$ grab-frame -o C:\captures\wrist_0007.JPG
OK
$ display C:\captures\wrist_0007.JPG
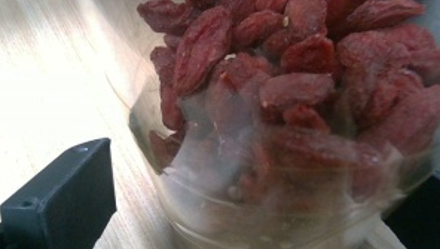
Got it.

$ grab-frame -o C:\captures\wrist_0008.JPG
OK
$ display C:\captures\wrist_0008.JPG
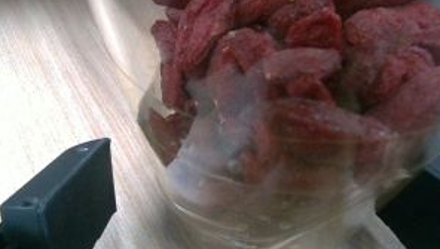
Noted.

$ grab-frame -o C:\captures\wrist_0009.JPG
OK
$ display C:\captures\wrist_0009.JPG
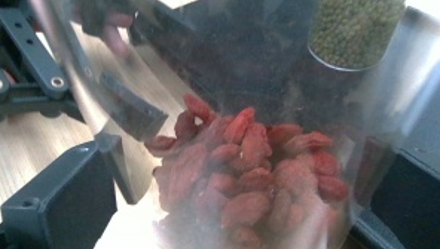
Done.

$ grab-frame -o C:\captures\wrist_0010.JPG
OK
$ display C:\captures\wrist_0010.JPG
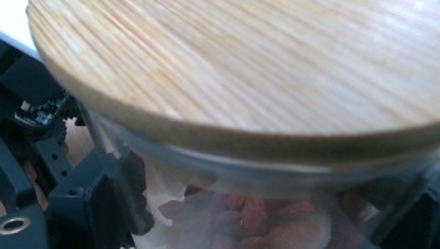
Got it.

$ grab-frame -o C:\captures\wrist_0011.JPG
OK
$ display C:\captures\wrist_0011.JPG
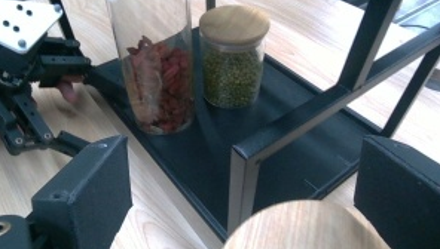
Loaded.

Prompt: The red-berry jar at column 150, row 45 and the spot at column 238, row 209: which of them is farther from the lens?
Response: red-berry jar at column 150, row 45

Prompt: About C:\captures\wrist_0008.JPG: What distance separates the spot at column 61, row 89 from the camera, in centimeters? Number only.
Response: 14.8

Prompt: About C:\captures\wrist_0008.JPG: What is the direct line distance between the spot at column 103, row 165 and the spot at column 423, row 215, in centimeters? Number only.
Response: 7.7

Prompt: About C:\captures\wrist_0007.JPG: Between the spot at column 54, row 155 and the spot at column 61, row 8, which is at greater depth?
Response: spot at column 61, row 8

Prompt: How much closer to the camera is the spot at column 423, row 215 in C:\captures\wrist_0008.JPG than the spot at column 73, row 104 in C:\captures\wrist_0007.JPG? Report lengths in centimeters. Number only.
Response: 8.0

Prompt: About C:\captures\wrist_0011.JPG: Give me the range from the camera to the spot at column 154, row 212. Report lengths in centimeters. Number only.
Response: 27.9

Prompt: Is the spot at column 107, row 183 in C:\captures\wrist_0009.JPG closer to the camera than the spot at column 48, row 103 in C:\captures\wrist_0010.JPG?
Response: yes

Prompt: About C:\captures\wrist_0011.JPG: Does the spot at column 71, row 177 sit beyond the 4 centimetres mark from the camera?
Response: yes

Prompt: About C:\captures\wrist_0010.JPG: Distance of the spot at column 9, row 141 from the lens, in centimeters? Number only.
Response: 15.8

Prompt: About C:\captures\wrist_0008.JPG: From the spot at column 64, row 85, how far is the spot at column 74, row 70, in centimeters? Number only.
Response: 1.0

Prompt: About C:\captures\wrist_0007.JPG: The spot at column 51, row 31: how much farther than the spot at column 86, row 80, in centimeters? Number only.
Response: 2.7

